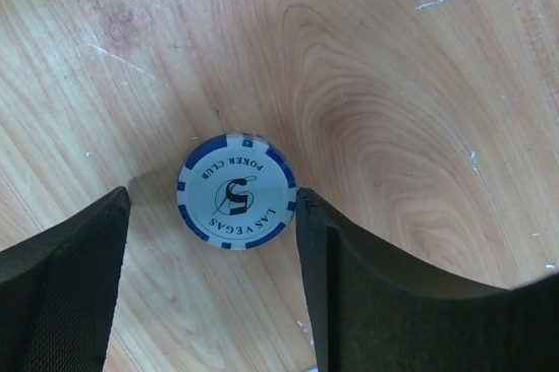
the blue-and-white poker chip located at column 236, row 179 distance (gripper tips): 0.01 meters.
